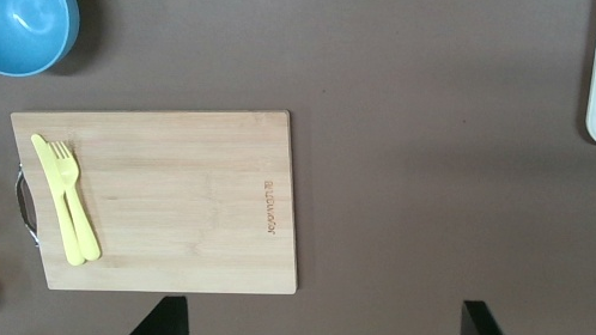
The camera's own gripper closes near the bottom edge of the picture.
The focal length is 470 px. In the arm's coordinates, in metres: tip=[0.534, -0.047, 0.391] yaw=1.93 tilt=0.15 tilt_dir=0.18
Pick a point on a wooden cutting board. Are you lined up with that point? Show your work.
Wooden cutting board: pixel (187, 190)
Where the gripper would land: (354, 124)
Error right in the image ≈ -0.205 m
Error up in the image ≈ -0.078 m
Image right, in the arm's axes = (cos(yaw), sin(yaw)) = (cos(1.93), sin(1.93)) = (-0.352, 0.936)
Image up, in the arm's axes = (-sin(yaw), cos(yaw)) = (-0.936, -0.352)
Move = error right · image right + error up · image up = -0.205 · (-0.352, 0.936) + (-0.078) · (-0.936, -0.352) = (0.145, -0.164) m
New position = tip + move = (0.534, -0.047) + (0.145, -0.164) = (0.679, -0.211) m
Distance to move = √(0.145² + (-0.164)²) = 0.219 m
Lined up (within 0.02 m)? 0.219 ≥ 0.02, so no
